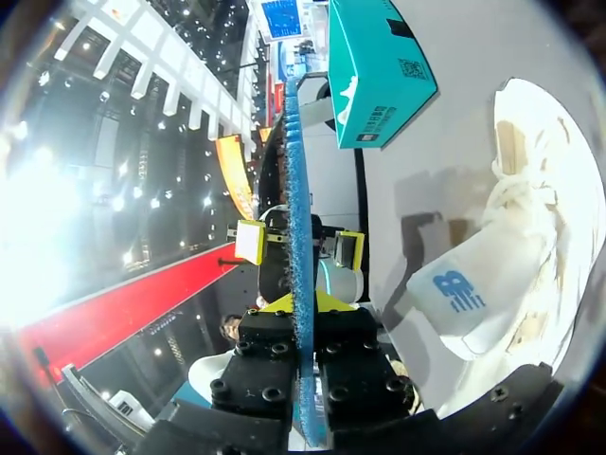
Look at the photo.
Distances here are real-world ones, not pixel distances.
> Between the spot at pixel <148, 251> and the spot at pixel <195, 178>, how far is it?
approximately 8.3 feet
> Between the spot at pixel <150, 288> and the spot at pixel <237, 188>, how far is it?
approximately 12.9 feet
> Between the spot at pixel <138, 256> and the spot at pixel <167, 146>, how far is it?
approximately 9.7 feet
